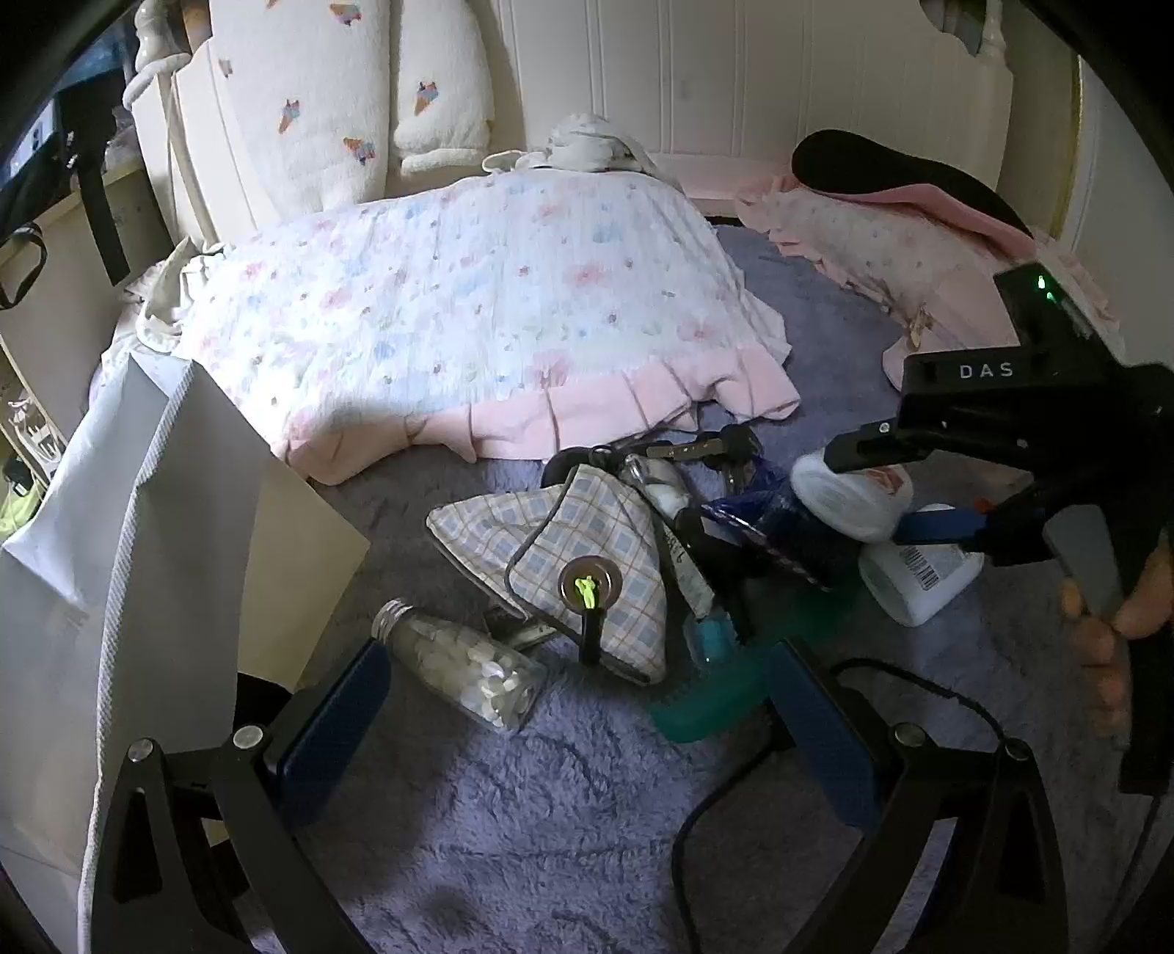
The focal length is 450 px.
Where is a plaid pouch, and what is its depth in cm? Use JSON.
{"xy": [511, 541], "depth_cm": 19.4}
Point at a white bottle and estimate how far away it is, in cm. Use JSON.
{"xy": [910, 581], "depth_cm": 19.2}
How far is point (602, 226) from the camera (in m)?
0.31
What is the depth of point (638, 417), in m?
0.27
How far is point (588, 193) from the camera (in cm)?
32.3
